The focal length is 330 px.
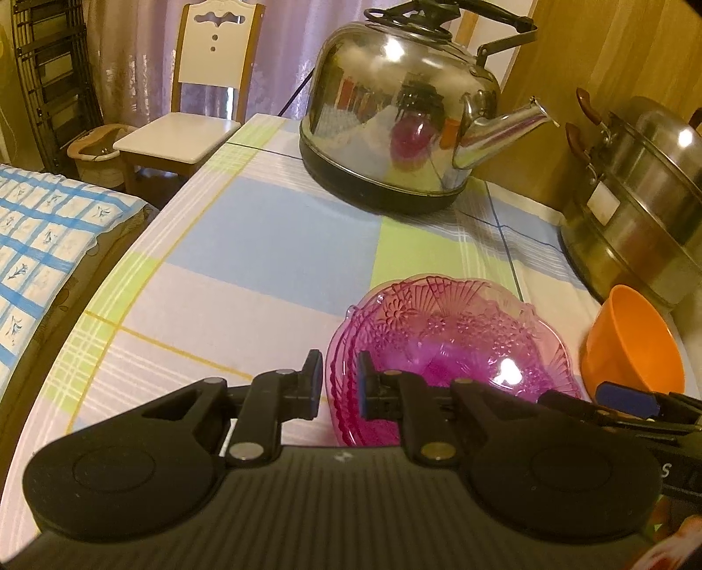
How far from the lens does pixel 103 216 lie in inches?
24.08

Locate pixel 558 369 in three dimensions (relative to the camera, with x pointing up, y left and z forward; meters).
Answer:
(-0.071, -0.165, 0.204)

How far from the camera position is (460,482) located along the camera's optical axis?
0.049 m

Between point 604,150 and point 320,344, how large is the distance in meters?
0.431

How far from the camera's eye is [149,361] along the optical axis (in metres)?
0.192

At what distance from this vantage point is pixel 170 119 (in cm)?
113.4

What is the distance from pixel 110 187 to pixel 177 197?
1388 mm

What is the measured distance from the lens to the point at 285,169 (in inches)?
14.92

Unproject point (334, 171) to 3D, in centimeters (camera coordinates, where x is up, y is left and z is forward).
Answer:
(11.4, 0.9, 34.3)

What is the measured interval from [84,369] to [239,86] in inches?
50.95

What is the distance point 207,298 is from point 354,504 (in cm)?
22.0

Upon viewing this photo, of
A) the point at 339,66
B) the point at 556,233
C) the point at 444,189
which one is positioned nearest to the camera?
the point at 339,66

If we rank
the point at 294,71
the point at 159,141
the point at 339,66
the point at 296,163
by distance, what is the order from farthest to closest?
the point at 294,71, the point at 159,141, the point at 296,163, the point at 339,66

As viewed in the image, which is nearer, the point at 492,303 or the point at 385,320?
the point at 385,320

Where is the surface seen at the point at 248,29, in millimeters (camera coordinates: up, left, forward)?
(943, 358, 944)

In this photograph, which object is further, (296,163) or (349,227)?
(296,163)

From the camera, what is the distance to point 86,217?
0.597 m

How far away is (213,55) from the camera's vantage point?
1024 mm

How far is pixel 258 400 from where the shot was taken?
0.265 feet

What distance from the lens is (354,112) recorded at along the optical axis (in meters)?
0.298

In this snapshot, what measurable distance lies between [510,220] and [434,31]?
0.286 meters

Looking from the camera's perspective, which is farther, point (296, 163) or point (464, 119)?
point (296, 163)

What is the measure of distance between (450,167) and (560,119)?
0.910 ft
